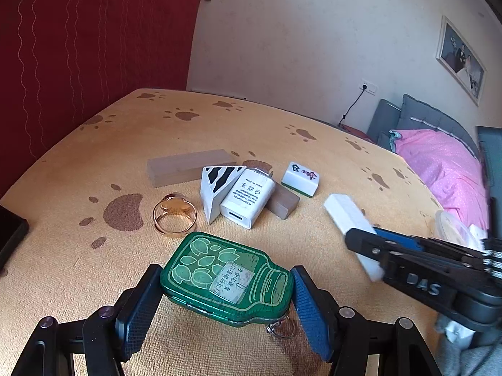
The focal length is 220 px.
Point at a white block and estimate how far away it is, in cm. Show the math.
Position in the image: (300, 179)
Edges: (285, 171), (317, 186)
Span in pixels = sqrt((317 - 285)**2 + (186 - 171)**2) = 35 px
Real span ~ 3.8 cm
Distance = focal length * real span / span in pixels = 220 * 3.8 / 35 = 23.9 cm
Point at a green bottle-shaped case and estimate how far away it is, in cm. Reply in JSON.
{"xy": [222, 279], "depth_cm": 10.4}
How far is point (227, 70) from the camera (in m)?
1.351
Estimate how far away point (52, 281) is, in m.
0.111
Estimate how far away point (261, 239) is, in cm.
17.7
